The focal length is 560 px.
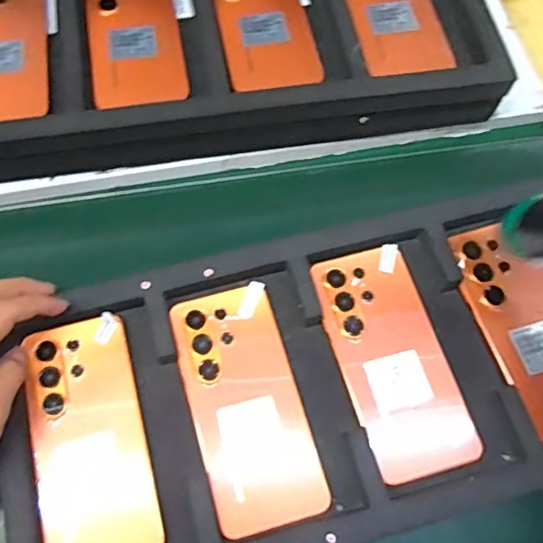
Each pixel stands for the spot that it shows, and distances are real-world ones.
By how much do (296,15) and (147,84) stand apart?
0.150 metres

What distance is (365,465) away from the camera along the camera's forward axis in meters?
0.394

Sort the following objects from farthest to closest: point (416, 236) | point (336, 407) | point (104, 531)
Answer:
1. point (416, 236)
2. point (336, 407)
3. point (104, 531)

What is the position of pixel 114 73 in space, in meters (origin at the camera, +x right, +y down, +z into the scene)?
(-0.131, -0.166, 0.455)

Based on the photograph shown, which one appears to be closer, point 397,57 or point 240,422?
point 240,422

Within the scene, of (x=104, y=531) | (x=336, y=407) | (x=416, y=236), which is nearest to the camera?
(x=104, y=531)

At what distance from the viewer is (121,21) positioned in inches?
18.68

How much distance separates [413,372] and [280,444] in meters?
0.111

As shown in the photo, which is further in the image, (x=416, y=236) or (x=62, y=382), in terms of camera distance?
(x=416, y=236)

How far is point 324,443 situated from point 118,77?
13.12 inches

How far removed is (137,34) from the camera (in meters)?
0.472

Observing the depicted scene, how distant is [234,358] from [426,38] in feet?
1.058

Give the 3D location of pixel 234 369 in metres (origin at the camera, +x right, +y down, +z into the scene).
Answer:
(-0.028, 0.073, 0.415)

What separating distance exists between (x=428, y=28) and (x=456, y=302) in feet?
0.797

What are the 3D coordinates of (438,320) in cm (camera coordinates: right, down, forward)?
(13.0, 3.8, 44.6)

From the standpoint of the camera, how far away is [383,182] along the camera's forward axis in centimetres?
52.2

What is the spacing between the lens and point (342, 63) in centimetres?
46.6

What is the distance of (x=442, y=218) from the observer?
0.467 m

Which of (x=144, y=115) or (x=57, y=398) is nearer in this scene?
(x=57, y=398)

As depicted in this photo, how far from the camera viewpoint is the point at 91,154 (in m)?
0.460

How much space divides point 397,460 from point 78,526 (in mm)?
223

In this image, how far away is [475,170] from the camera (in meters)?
0.526

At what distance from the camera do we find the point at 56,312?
15.36 inches
